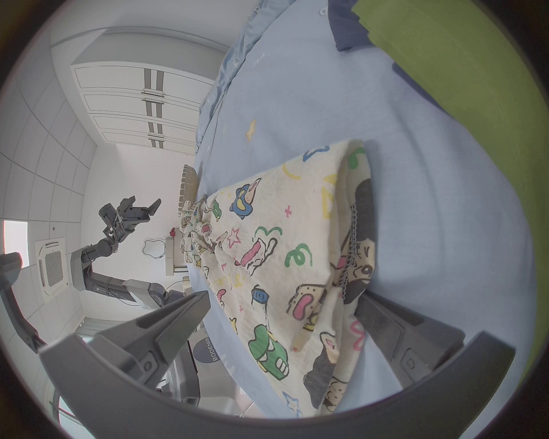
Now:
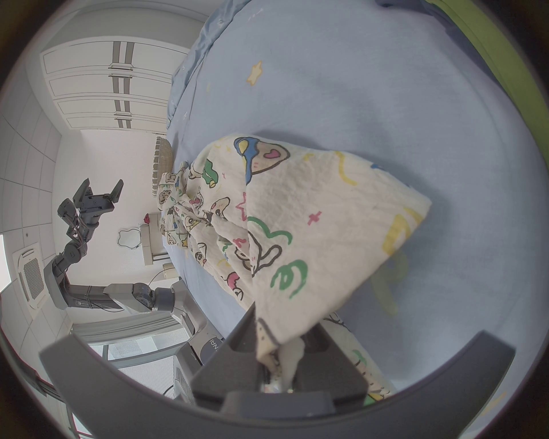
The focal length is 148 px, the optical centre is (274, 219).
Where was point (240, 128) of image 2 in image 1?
[238, 178]
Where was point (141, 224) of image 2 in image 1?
[166, 236]
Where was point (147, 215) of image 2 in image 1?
[173, 229]
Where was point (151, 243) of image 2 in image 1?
[174, 256]
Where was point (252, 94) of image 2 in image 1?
[247, 149]
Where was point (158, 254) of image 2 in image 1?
[179, 267]
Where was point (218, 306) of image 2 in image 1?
[217, 320]
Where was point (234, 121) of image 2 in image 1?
[235, 170]
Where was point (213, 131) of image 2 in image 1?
[223, 173]
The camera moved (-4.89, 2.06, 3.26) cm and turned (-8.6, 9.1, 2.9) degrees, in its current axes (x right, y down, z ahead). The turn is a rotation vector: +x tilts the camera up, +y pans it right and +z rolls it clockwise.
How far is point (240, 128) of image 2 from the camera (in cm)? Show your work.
In image 1: (238, 178)
Lens distortion: too large to triangulate
Depth by eye: about 15.9 cm
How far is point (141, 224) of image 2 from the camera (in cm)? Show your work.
In image 1: (166, 236)
Lens distortion: too large to triangulate
Depth by eye: about 237.0 cm
